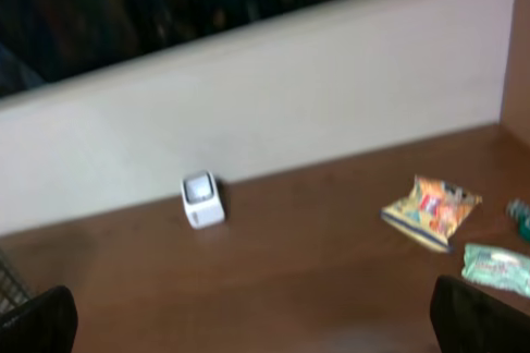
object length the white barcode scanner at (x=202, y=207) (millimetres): 139
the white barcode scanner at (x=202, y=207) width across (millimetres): 87
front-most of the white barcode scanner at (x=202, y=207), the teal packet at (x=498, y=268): teal packet
